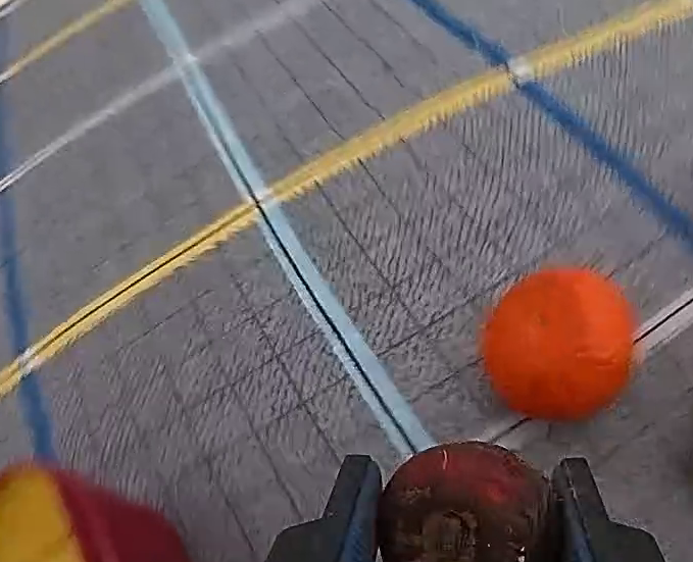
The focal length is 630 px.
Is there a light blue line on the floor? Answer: Yes, there is.
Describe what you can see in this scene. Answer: A gripper holds a dark, reddish-brown rounded object above a grey floor crossed by coloured lines. A bright orange ball-like object rests on the floor to the right. Part of a red and yellow object shows in the lower left corner.
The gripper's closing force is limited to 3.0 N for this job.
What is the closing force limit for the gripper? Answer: The closing force limit is 3.0 N.
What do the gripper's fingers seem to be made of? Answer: Dark plastic or rubber
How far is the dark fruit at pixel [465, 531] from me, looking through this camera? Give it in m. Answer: 0.098 m.
